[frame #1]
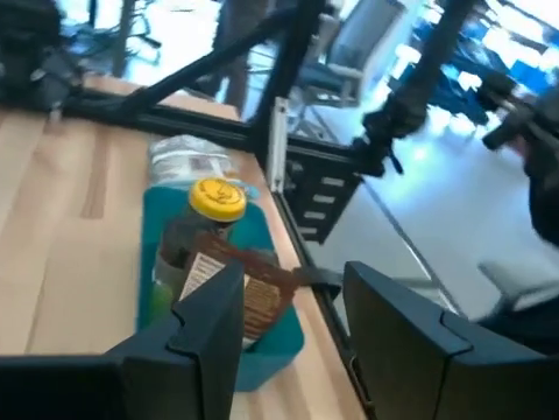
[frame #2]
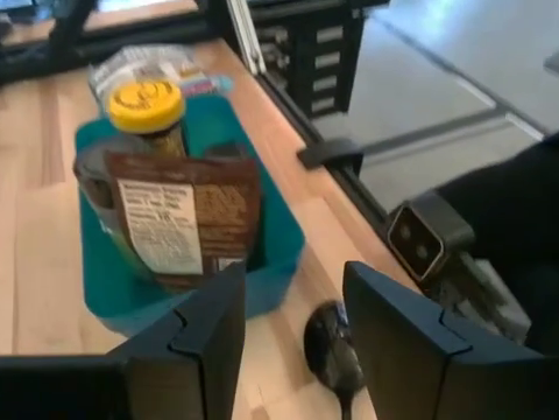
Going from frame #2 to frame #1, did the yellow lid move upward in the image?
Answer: No
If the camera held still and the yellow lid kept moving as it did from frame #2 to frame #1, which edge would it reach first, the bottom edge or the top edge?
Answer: The bottom edge
